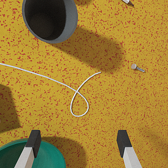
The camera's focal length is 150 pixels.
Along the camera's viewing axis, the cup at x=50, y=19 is 296 mm out.
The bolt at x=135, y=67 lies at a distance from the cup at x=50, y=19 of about 235 mm.
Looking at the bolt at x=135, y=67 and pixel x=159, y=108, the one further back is pixel x=159, y=108.
